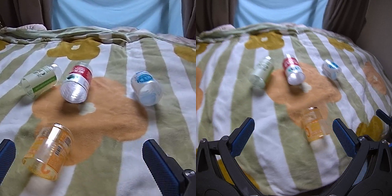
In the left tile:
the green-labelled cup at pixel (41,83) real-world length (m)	0.12
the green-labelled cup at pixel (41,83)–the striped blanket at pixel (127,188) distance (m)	0.32
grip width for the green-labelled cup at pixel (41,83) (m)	0.06
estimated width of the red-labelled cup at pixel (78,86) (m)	0.06
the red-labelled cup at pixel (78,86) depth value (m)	0.34
